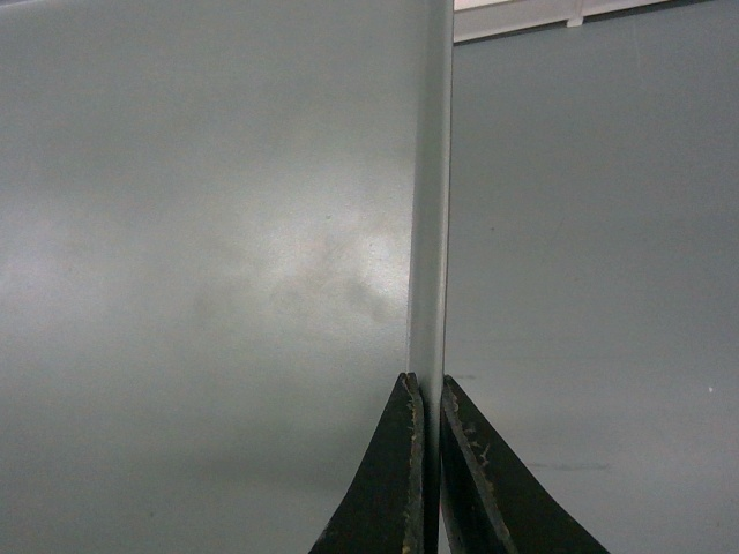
[request] Between the spot at column 390, row 320 and the spot at column 88, row 95, which is nearer the lens?
[reply] The spot at column 390, row 320 sits closer.
[request] Between the spot at column 394, row 210 and the spot at column 39, row 136, which is nearer the lens?
[reply] The spot at column 394, row 210 sits closer.
[request] Between the spot at column 60, row 329 and the spot at column 437, row 526, which is nearer the lens?
[reply] The spot at column 437, row 526 sits closer.
[request] Kindly provide the distance between the spot at column 313, row 510 and the spot at column 390, row 320.
[reply] Roughly 4.7cm in a straight line.
[request] Is the camera more than 20cm away from the spot at column 313, row 510? Reply YES or NO.
[reply] NO
[request] How far is it from the spot at column 437, row 526 over to the spot at column 39, row 136?
[reply] Close to 16.9cm.
